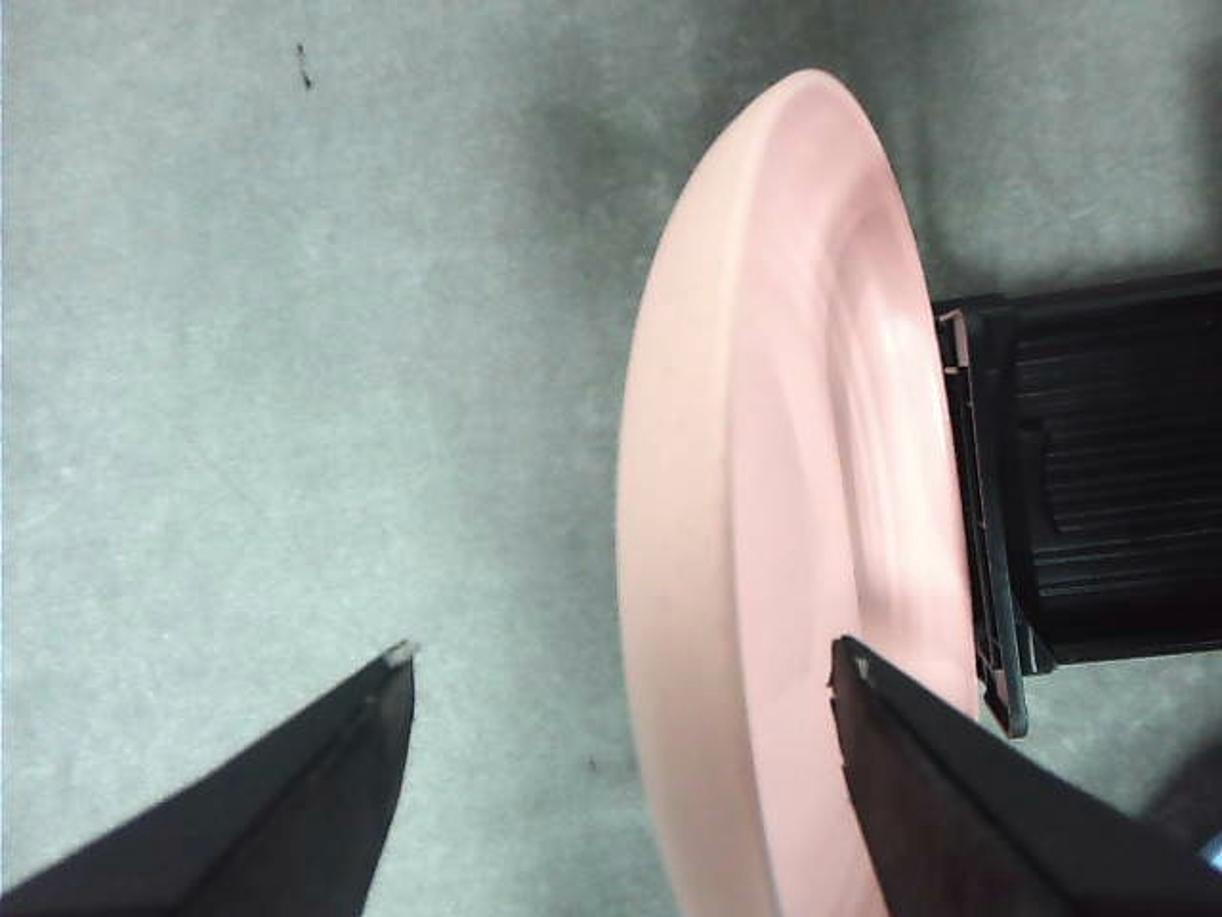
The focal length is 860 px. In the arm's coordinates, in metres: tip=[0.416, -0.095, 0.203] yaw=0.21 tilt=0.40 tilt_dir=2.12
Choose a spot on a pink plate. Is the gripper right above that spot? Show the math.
Pink plate: at (833, 419)
Going straight down, the gripper lands at: (632, 668)
Error right in the picture ≈ 0.039 m
Error up in the picture ≈ 0.043 m
Picture right, in the arm's axes = (cos(yaw), sin(yaw)) = (cos(0.21), sin(0.21)) = (0.978, 0.208)
Picture up, in the arm's axes = (-sin(yaw), cos(yaw)) = (-0.208, 0.978)
Move = error right × picture right + error up × picture up = 0.039 × (0.978, 0.208) + 0.043 × (-0.208, 0.978) = (0.029, 0.050) m
Target = tip + move = (0.416, -0.095) + (0.029, 0.050) = (0.445, -0.045) m
Length of the move = √(0.029² + 0.050²) = 0.058 m
Lined up (within 0.02 m)? 0.058 ≥ 0.02, so no
